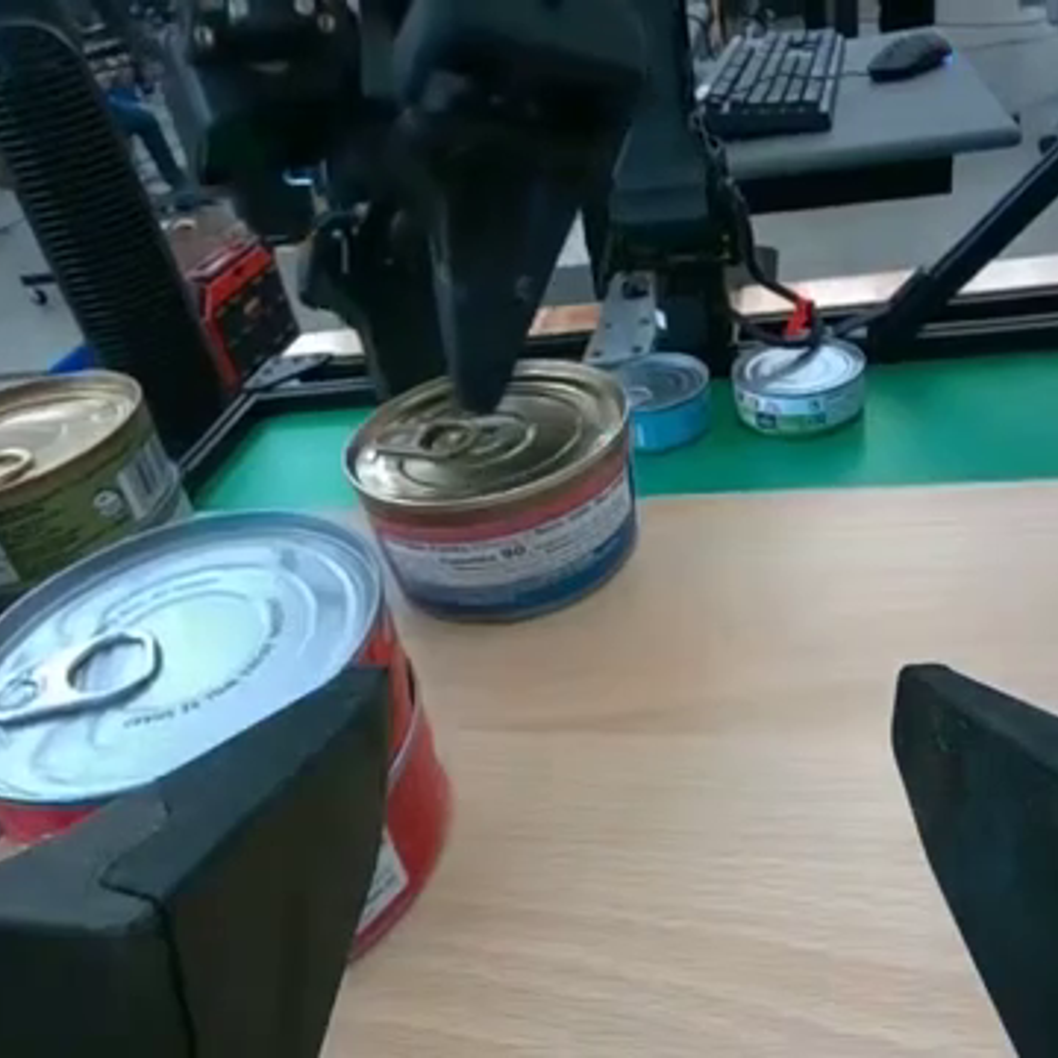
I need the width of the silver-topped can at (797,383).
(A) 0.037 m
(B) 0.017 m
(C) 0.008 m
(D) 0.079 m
(D)
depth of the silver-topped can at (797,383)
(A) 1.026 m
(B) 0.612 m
(B)
